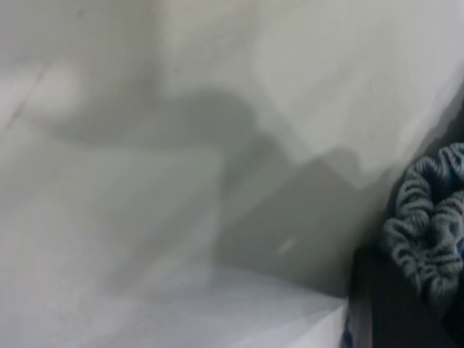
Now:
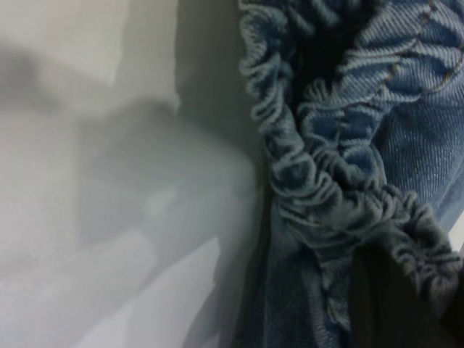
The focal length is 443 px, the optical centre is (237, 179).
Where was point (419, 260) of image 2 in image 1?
on the gripper
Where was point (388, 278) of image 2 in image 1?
on the gripper
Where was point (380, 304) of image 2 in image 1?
on the gripper
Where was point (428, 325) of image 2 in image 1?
on the gripper
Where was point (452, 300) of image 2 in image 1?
on the gripper
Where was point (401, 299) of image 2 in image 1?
on the gripper
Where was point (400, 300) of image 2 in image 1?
on the gripper
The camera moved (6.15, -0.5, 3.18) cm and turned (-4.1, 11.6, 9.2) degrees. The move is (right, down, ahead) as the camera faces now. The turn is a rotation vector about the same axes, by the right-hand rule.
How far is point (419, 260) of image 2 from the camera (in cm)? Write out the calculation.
Match in image 1: it moves with the camera, so can't triangulate
Estimated depth ≈ 11.6 cm
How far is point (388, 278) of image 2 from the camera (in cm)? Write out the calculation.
Match in image 1: it moves with the camera, so can't triangulate
Estimated depth ≈ 10.6 cm
